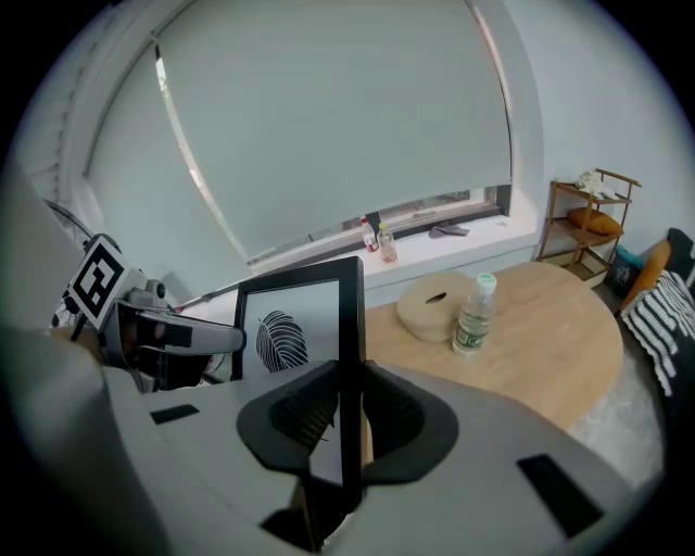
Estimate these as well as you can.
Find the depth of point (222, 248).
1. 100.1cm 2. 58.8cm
1. 100.1cm
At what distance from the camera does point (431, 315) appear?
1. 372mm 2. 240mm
1. 372mm
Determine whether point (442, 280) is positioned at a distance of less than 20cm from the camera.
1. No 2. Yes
1. No
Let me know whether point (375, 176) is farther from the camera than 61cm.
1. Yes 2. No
1. Yes
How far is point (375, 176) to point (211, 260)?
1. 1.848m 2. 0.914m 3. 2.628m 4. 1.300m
4. 1.300m
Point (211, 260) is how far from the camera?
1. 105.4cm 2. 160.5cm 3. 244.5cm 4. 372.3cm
1. 105.4cm
